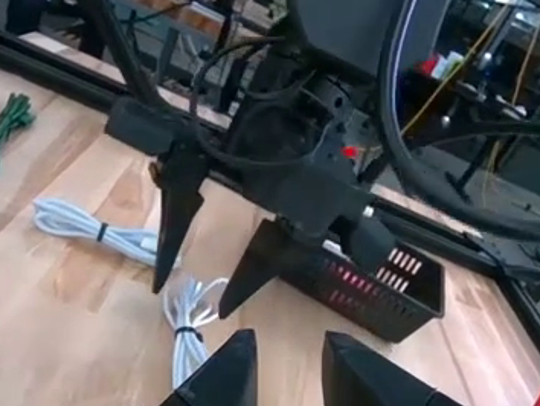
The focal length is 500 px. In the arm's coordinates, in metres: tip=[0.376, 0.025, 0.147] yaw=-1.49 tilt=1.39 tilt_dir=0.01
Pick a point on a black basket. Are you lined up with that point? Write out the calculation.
Black basket: at (388, 299)
Spot straight below the gripper: below the picture
Offset right in the picture ≈ 0.155 m
Offset up in the picture ≈ 0.258 m
Picture right, in the arm's axes = (cos(yaw), sin(yaw)) = (cos(-1.49), sin(-1.49)) = (0.081, -0.997)
Picture up, in the arm's axes = (-sin(yaw), cos(yaw)) = (0.997, 0.081)
Move = offset right · picture right + offset up · picture up = 0.155 · (0.081, -0.997) + 0.258 · (0.997, 0.081) = (0.270, -0.134) m
Goal = tip + move = (0.376, 0.025) + (0.270, -0.134) = (0.646, -0.109) m
Distance to move = √(0.270² + (-0.134)²) = 0.301 m
Lined up (within 0.02 m)? 0.301 ≥ 0.02, so no
